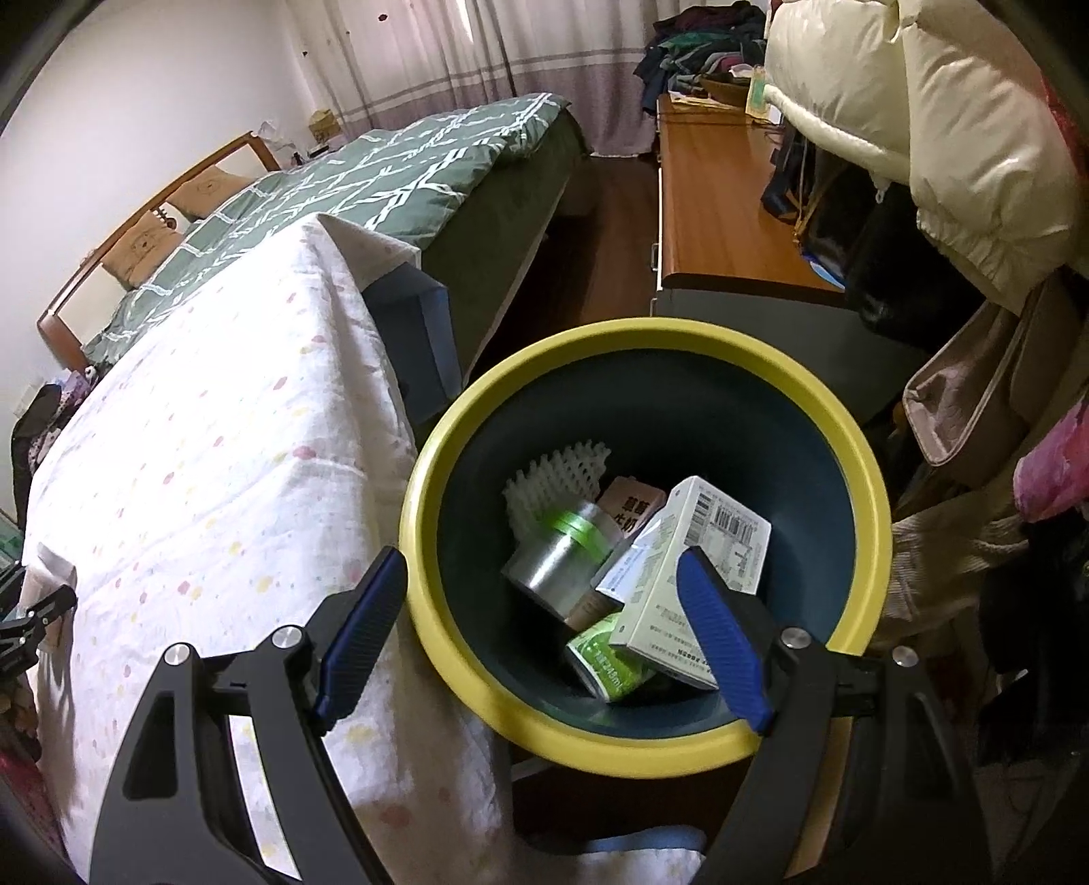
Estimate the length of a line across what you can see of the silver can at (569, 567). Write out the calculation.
Real size ≈ 7.6 cm
Endpoints: (540, 605), (610, 516)
Apparent size = sqrt((610 - 540)^2 + (605 - 516)^2) = 113 px
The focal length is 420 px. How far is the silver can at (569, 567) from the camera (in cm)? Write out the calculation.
Distance = focal length * real size / apparent size = 420 * 7.6 / 113 = 28.2 cm
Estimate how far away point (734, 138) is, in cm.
82.1
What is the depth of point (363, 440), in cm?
21.0
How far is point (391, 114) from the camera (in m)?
2.179
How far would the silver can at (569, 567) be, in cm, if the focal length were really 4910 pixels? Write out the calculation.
Distance = focal length * real size / apparent size = 4910 * 7.6 / 113 = 330.2 cm
